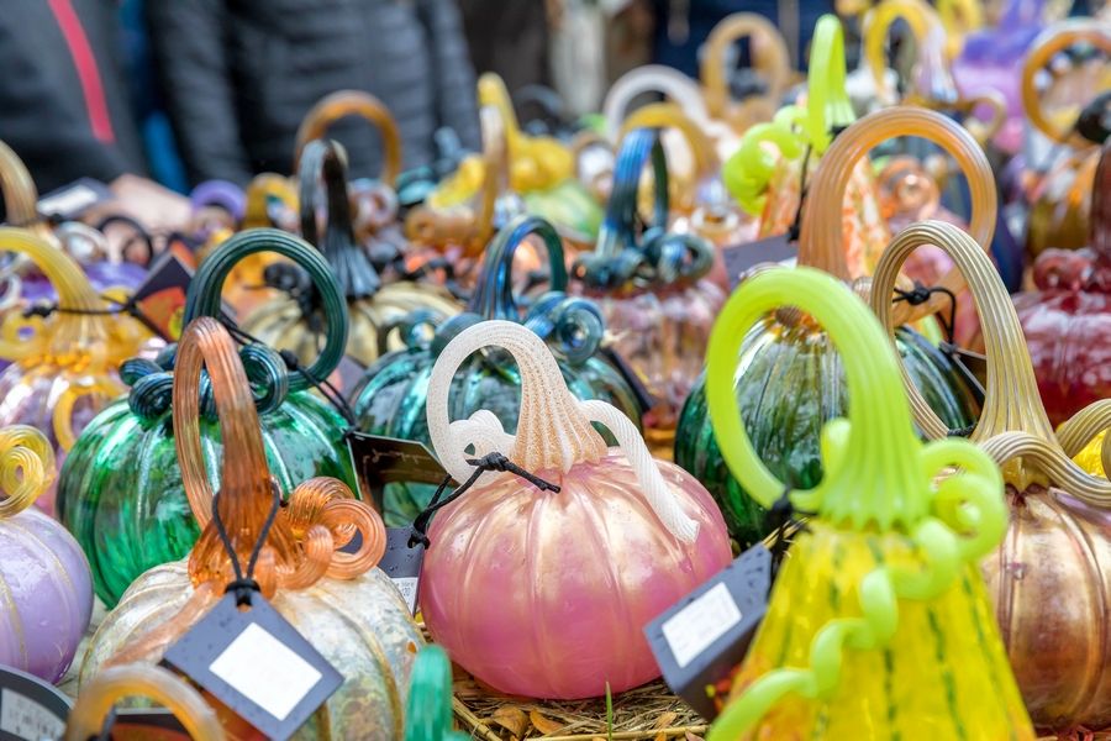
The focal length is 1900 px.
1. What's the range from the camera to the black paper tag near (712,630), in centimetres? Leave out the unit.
68.5
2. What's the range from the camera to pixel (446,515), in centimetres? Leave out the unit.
82.3
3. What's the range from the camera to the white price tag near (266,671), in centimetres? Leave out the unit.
69.1
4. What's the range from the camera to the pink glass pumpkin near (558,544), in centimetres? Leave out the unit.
78.0
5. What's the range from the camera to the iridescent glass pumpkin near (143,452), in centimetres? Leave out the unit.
86.3
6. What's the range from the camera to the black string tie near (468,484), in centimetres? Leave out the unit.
81.0
